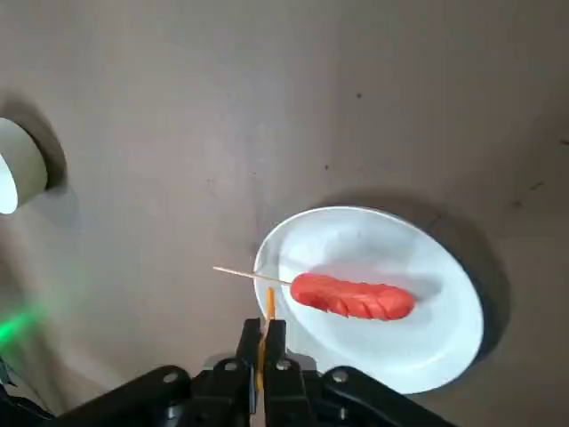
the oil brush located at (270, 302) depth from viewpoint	18.9 cm
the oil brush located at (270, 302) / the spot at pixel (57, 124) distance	33.9 cm
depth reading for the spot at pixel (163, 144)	31.9 cm
